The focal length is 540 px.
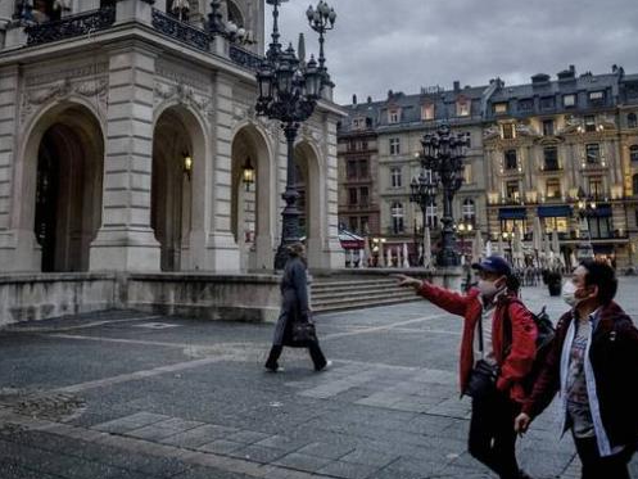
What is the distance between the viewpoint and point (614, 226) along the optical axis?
2104 inches

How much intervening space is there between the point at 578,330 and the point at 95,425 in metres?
4.38

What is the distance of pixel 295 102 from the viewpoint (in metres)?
14.3

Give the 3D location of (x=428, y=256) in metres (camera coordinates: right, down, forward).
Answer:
(5.61, 0.85, 27.45)

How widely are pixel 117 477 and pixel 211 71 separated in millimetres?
16839

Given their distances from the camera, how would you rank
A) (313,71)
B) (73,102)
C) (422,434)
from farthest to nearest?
(73,102), (313,71), (422,434)

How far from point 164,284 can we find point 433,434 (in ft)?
37.0

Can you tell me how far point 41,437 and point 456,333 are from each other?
334 inches

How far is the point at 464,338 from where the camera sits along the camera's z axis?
371cm

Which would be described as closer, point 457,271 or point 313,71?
point 313,71

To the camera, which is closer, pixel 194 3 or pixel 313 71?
pixel 313 71

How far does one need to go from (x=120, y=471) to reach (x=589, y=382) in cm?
332

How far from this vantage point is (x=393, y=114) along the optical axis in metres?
63.8

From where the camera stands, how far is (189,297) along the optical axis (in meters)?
14.5

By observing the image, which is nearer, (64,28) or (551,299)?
(64,28)

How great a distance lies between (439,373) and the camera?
24.5ft

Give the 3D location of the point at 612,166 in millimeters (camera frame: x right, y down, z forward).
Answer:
(30361, -7547, 54146)

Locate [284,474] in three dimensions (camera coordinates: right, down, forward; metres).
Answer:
(-0.25, 1.72, 4.02)

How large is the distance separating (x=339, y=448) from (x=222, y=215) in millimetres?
14909

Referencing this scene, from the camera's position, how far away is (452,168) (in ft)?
70.5

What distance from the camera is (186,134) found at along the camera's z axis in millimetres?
20621

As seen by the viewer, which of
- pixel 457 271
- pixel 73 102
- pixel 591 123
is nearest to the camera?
pixel 73 102

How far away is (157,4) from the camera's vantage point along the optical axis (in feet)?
68.8
